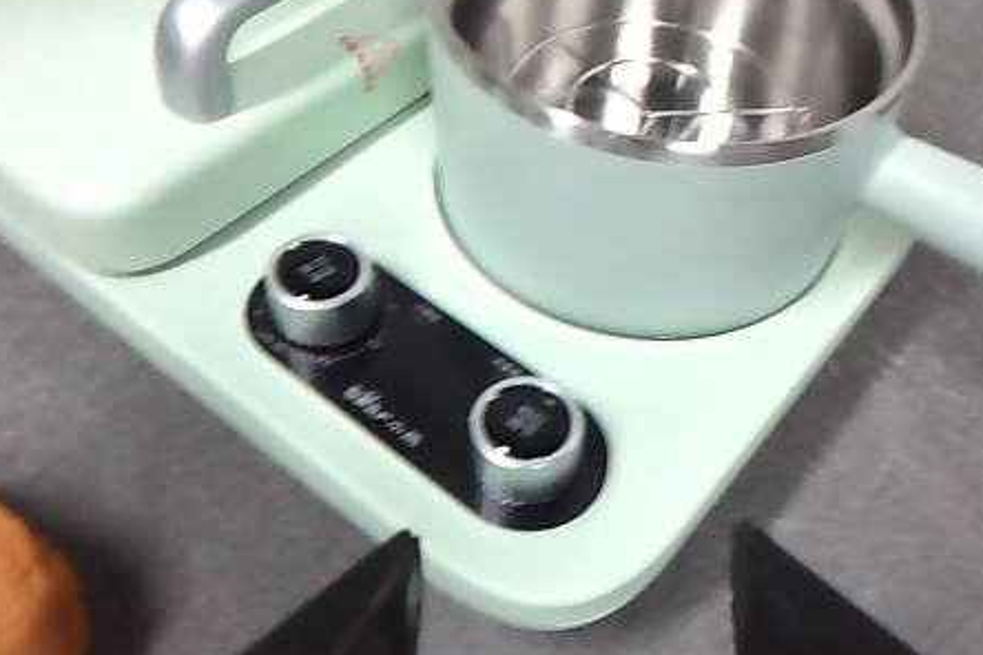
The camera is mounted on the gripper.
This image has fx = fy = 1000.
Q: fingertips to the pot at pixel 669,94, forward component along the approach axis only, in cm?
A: 26.6 cm
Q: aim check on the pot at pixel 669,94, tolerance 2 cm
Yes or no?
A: no
